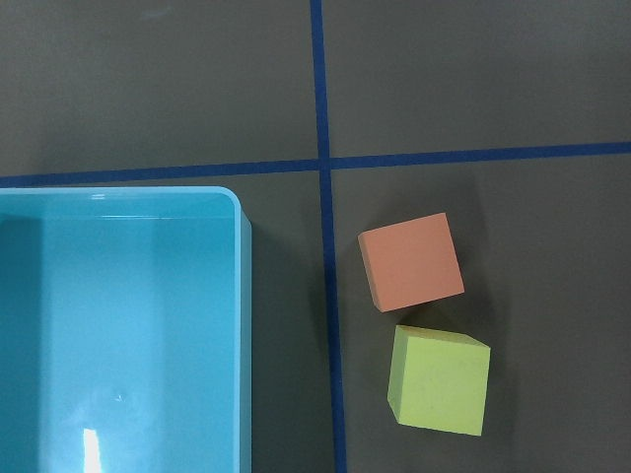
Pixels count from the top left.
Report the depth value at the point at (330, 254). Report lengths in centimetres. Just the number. 39.6
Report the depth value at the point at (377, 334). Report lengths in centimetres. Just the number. 39.3
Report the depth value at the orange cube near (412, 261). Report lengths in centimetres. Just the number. 33.5
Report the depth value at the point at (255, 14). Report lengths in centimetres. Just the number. 40.4
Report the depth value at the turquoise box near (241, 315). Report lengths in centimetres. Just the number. 30.8
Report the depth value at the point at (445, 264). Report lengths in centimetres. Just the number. 33.5
